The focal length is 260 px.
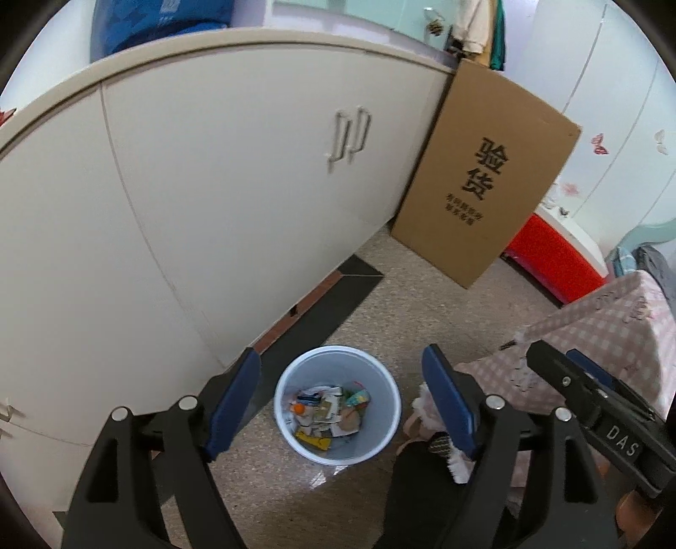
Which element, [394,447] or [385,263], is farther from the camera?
[385,263]

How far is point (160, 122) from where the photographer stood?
0.538 feet

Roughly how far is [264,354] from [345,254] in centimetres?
42.1

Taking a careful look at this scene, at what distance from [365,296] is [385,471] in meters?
0.60

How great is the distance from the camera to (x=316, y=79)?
27.9 centimetres

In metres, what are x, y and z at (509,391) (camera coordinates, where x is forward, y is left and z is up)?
(0.333, -0.277, -0.179)

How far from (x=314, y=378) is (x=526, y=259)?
3.964 feet

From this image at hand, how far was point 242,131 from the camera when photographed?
0.26 meters

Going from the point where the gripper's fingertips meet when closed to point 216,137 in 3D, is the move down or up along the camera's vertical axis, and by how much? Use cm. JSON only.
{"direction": "up", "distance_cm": 19.4}

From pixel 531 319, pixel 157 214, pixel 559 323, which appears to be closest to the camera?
pixel 157 214

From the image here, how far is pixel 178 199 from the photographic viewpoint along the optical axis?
24.3 centimetres

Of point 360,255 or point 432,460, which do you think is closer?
point 432,460

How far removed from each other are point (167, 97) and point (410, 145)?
0.73m

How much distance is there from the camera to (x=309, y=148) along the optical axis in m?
0.38

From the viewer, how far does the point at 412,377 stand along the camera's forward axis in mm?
780

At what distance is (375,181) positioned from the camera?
69.0 cm

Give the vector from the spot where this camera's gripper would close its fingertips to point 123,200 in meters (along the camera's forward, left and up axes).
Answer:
(0.049, 0.213, 0.115)

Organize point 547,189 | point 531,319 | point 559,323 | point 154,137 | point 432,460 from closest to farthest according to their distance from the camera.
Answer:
point 154,137
point 559,323
point 432,460
point 547,189
point 531,319

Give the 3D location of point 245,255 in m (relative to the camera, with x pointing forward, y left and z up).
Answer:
(0.425, 0.162, 0.045)

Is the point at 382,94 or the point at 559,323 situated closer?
the point at 559,323

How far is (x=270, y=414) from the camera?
2.112 feet

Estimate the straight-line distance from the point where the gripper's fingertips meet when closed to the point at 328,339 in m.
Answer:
0.70

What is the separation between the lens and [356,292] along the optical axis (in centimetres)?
93.7

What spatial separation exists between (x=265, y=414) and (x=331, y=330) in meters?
0.34

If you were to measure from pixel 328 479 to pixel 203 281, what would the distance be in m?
0.60

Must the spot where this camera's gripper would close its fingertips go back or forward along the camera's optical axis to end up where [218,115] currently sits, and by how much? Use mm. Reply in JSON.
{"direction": "forward", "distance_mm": 82}

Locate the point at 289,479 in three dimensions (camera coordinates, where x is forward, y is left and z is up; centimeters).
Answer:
(54.1, 13.5, -52.8)
